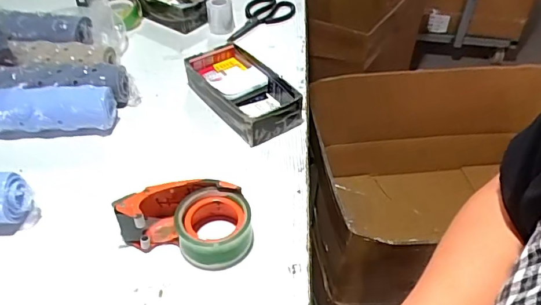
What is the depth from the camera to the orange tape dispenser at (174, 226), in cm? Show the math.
Edges: (114, 214), (251, 214)
Actual size across the view ≈ 17.2 cm
Size in pixels = 251 − 114 = 137 px
Focal length ≈ 440 px
Depth = focal length × actual size / size in pixels = 440 × 17.2 / 137 = 55.2 cm
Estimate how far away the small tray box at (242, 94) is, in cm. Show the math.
Edges: (204, 52), (288, 131)
Actual size across the view ≈ 19.8 cm
Size in pixels = √((288 − 204)² + (131 − 52)²) = 115 px
Depth = focal length × actual size / size in pixels = 440 × 19.8 / 115 = 75.8 cm
